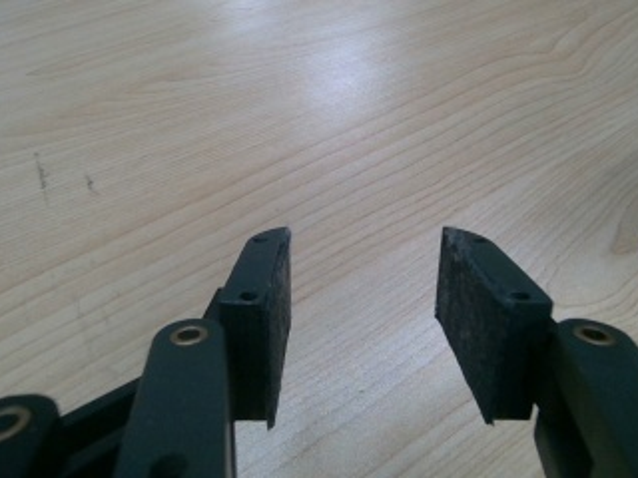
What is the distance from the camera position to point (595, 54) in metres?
0.278

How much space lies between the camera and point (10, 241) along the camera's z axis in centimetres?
19.5

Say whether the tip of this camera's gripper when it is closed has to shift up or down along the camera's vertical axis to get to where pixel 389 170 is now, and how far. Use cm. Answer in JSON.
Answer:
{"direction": "up", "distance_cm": 4.2}

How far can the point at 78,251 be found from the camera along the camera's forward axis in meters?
0.191

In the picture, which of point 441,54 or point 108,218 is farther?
point 441,54

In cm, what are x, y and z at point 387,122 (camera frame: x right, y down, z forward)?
(3.8, -6.5, 24.1)

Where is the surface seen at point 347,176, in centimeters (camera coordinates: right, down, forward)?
(1.4, -3.1, 21.7)

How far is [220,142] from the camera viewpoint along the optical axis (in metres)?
0.233

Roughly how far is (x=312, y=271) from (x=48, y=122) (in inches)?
7.09

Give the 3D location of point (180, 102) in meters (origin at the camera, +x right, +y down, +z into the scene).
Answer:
(-0.081, -0.080, 0.253)

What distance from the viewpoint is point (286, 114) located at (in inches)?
9.68

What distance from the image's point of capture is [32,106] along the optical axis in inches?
9.96

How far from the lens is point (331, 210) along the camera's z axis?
204mm

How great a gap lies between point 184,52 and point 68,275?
17.2cm

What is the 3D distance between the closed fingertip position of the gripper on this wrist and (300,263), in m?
0.076

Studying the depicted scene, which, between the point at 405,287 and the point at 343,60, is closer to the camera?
the point at 405,287

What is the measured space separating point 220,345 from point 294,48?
260 millimetres

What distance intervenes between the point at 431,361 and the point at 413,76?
181mm

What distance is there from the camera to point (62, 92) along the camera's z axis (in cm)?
26.0

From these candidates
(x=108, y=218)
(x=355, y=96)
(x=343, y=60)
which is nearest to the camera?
(x=108, y=218)

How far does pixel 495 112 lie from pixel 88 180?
8.75 inches

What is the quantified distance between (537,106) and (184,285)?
0.217m

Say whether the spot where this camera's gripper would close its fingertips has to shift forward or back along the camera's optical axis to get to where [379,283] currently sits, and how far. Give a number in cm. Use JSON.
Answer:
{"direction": "forward", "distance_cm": 6.7}

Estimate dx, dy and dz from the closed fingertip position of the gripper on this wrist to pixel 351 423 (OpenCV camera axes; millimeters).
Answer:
(1, 56, 35)

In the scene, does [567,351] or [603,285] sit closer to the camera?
[567,351]

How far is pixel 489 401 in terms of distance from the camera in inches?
3.06

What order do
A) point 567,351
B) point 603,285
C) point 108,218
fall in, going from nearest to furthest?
point 567,351 → point 603,285 → point 108,218
